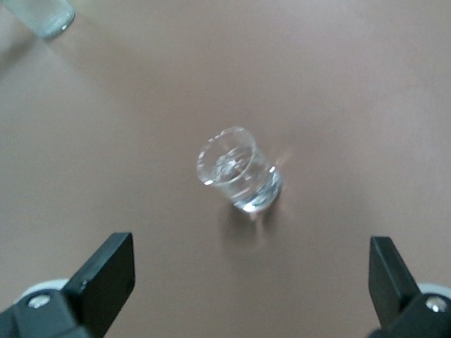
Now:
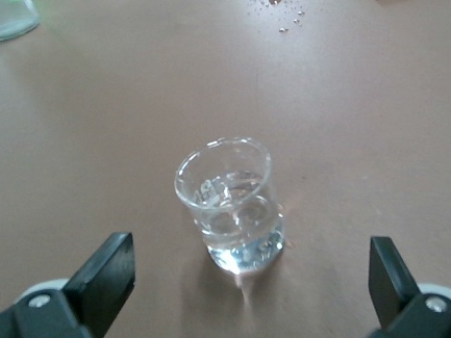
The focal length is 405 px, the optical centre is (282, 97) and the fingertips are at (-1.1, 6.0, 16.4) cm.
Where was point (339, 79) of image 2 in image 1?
[319, 42]
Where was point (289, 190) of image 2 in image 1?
[281, 147]
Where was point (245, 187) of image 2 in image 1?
[246, 156]
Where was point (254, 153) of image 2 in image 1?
[245, 136]
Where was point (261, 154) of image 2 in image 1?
[249, 136]
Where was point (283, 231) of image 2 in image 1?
[279, 178]
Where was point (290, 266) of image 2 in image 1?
[286, 203]
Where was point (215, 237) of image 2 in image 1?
[230, 194]
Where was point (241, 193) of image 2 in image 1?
[243, 162]
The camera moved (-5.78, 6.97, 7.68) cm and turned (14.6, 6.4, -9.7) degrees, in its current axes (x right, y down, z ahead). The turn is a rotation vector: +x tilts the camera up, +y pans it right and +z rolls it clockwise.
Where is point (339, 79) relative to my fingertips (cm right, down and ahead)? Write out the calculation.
Same point in image 1: (319, 42)
Lens distortion: small
Corrected for the turn = (319, 42) rotated by (-14.6, -6.4, 9.7) degrees = (274, 149)
Shift in y = 149 - 79 = 70 px
Pixels from centre = 149 - 97 = 52 px
Depth = (focal length * move down - pixels from centre * move ahead) / shift = (405 * 6.97 - 52 * 7.68) / 70 = (2822.85 - 399.36) / 70 = 2423.49 / 70 = 34.6 cm
Right of the camera = (x - centre x) * depth / focal length = (339 - 282) * 34.6 / 405 = 4.9 cm
Down from the camera = (y - centre y) * depth / focal length = (79 - 97) * 34.6 / 405 = -1.5 cm
From the fingertips = (right, down, depth) - fingertips = (4.9, -1.5, 34.6) - (-1.1, 6.0, 16.4) = (6.0, -7.5, 18.2) cm
Between the fingers? no
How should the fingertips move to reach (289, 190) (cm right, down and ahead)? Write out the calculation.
Same point in image 1: (281, 147)
Lens distortion: small
Corrected for the turn = (281, 147) rotated by (-14.6, -6.4, 9.7) degrees = (216, 253)
Shift in x = 216 - 289 = -73 px
Pixels from centre = 216 - 282 = -66 px
Depth = (focal length * move right - pixels from centre * move ahead) / shift = (405 * (-5.78) - (-66) * 7.68) / (-73) = (-2340.9 - (-506.88)) / (-73) = -1834.02 / (-73) = 25.1 cm
Right of the camera = (x - centre x) * depth / focal length = (289 - 282) * 25.1 / 405 = 0.4 cm
Down from the camera = (y - centre y) * depth / focal length = (190 - 97) * 25.1 / 405 = 5.8 cm
From the fingertips = (right, down, depth) - fingertips = (0.4, 5.8, 25.1) - (-1.1, 6.0, 16.4) = (1.5, -0.2, 8.7) cm
Between the fingers? no
